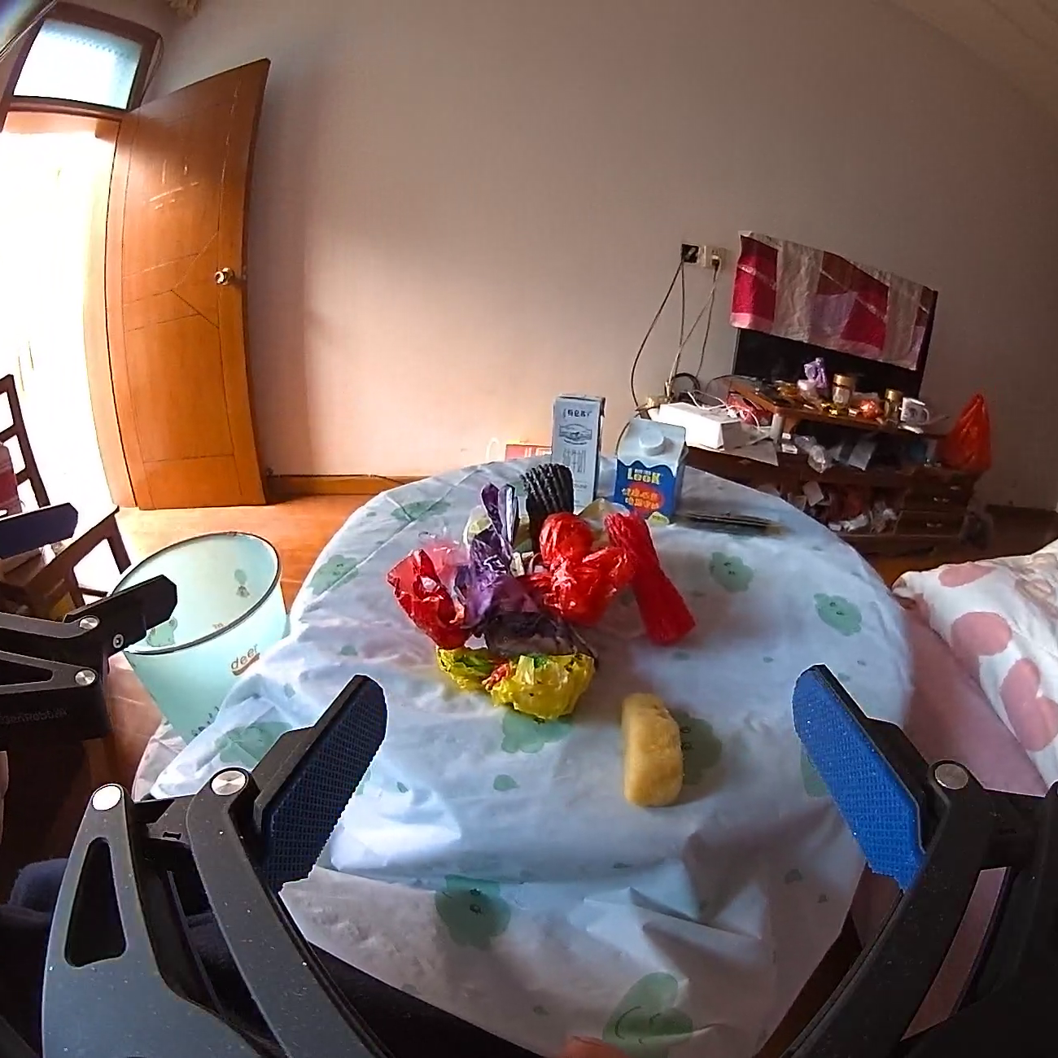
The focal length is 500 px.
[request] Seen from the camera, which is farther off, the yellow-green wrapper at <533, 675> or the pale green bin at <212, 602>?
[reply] pale green bin
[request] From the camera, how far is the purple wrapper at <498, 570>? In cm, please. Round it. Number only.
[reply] 35
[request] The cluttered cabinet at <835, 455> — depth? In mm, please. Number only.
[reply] 1683
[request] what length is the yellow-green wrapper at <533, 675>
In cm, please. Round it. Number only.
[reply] 6
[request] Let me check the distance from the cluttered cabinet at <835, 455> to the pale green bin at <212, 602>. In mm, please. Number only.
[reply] 1870
